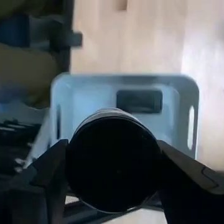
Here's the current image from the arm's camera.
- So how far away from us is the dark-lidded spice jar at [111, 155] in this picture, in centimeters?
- About 9 cm
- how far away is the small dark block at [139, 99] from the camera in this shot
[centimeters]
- About 26 cm
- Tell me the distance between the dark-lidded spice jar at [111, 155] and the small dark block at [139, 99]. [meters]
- About 0.18 m
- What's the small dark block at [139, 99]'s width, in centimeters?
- About 3 cm
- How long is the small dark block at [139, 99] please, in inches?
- About 2 in
